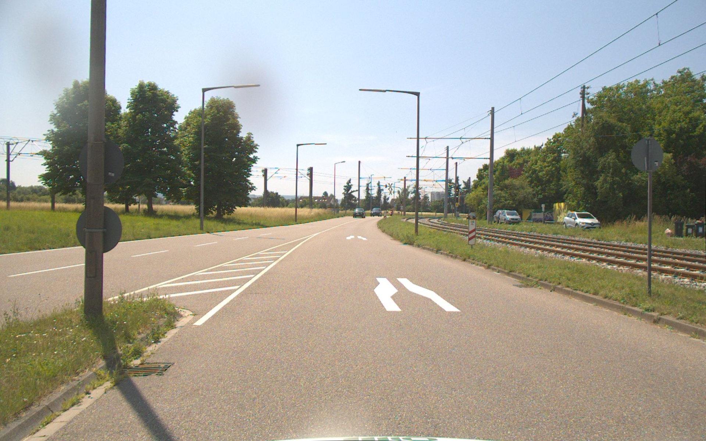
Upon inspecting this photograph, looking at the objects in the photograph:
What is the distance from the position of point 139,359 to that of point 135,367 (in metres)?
0.19

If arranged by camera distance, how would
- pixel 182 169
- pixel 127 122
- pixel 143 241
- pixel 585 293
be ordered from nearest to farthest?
pixel 585 293
pixel 143 241
pixel 127 122
pixel 182 169

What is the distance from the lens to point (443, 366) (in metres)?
6.21

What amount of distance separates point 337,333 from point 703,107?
178 ft

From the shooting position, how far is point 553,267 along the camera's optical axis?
15.2 m

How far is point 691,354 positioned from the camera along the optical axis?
6.89m

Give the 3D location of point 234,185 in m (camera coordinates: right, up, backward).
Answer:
(-11.21, 2.70, -53.35)

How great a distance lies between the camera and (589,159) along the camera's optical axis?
48.8 m

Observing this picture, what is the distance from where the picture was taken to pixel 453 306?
10.3 metres

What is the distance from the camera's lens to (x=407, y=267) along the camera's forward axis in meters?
17.7

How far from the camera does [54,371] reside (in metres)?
5.12

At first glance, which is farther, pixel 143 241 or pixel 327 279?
pixel 143 241

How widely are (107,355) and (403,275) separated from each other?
10.1 m

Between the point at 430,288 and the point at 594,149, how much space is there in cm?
4070

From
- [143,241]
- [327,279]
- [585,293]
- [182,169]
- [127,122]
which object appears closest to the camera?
[585,293]

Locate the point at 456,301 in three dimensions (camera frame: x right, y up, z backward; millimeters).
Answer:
(1785, -1477, -10808)

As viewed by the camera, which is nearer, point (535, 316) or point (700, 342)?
point (700, 342)

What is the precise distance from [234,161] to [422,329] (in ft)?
154

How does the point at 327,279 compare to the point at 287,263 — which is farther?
the point at 287,263

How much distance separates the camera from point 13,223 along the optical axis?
107 feet

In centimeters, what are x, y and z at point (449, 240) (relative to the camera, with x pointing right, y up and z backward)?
(446, -111, -2937)

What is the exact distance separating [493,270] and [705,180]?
36.0 metres

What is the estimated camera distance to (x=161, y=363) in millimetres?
6244
